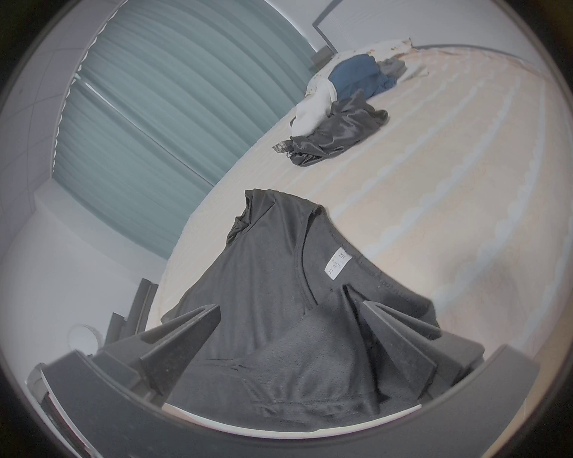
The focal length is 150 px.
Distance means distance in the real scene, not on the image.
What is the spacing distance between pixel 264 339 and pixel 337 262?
130 millimetres

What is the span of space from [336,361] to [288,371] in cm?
5.7

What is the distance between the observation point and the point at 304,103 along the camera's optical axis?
0.309 m

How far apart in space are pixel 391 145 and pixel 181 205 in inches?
81.73

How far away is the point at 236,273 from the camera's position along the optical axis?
0.926 ft

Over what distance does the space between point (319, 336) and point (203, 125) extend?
5.720 ft

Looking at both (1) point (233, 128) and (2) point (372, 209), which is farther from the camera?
(1) point (233, 128)

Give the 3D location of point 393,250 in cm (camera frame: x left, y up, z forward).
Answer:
(-10.4, -2.1, 13.1)

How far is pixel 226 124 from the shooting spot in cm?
125.4

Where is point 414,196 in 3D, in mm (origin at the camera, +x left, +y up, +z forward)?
(-143, 36, 139)

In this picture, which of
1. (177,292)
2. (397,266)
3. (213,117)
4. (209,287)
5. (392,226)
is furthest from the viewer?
(213,117)

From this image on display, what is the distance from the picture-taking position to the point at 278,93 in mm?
1163

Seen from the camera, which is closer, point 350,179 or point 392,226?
point 392,226

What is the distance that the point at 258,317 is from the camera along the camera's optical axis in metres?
0.192

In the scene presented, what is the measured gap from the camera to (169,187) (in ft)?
4.930

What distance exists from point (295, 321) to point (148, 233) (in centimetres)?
258.9

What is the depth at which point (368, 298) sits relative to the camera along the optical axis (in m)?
0.122

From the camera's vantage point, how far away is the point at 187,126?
3.827ft

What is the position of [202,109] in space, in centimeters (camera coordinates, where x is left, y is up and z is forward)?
(78.1, 111.3, 110.9)

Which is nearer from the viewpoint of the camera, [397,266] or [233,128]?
[397,266]

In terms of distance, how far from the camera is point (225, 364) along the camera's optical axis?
0.175 metres

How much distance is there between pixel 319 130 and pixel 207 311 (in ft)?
1.180

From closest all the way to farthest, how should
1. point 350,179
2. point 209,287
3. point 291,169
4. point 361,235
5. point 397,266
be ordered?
point 397,266 < point 361,235 < point 350,179 < point 209,287 < point 291,169
